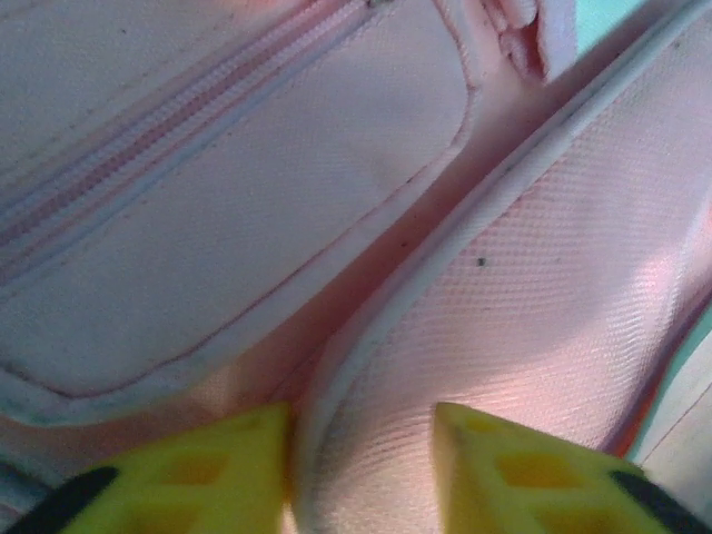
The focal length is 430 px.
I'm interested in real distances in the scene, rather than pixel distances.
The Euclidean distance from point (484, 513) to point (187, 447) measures 4.7 cm.
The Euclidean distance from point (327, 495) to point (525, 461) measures 4.2 cm.
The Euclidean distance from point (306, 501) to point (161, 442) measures 3.4 cm.
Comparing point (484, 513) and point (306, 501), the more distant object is point (306, 501).
